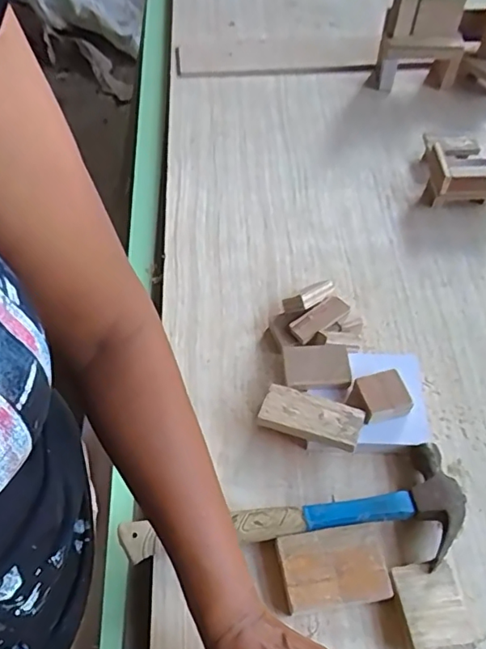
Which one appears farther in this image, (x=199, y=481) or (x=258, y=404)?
(x=258, y=404)

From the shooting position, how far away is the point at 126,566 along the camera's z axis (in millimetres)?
411

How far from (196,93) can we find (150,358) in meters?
0.60

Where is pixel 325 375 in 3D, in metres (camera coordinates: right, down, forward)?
(0.077, 0.053, 0.495)

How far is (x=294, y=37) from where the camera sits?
3.096 feet

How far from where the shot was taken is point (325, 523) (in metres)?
0.41

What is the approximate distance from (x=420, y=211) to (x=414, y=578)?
460mm

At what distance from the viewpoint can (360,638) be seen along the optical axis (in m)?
0.37

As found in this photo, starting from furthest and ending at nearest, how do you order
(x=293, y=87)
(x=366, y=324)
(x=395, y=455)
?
(x=293, y=87) > (x=366, y=324) > (x=395, y=455)

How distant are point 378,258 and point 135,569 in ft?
1.43

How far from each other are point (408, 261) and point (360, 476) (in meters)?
0.28

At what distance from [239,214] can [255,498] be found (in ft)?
1.22

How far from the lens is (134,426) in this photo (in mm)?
328

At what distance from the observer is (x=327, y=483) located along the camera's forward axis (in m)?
0.46

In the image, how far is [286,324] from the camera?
0.55m

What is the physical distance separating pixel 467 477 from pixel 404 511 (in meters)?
0.09

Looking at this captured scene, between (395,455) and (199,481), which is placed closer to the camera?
(199,481)

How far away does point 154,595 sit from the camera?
0.39m

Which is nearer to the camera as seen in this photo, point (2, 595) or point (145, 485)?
point (2, 595)

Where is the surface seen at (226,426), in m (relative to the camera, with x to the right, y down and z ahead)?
(-0.016, 0.100, 0.491)

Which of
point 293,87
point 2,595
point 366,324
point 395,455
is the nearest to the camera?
point 2,595

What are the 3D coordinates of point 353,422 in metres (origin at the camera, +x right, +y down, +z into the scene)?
(0.099, 0.091, 0.466)

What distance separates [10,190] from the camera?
0.24 meters
